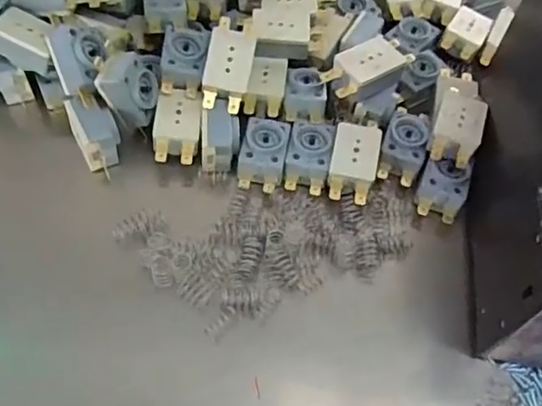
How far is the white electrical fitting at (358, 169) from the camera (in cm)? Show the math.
Opposite edges: (370, 126), (356, 204)
Physical span ≈ 4.7 cm
Span in pixels = √((370 - 356)² + (204 - 126)²) = 79 px
Focal length ≈ 560 px
Depth = focal length × physical span / span in pixels = 560 × 4.7 / 79 = 33.3 cm
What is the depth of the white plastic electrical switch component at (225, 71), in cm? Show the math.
Opposite edges: (250, 20), (231, 114)
Physical span ≈ 5.7 cm
Span in pixels = √((250 - 231)² + (114 - 20)²) = 96 px
Depth = focal length × physical span / span in pixels = 560 × 5.7 / 96 = 33.2 cm
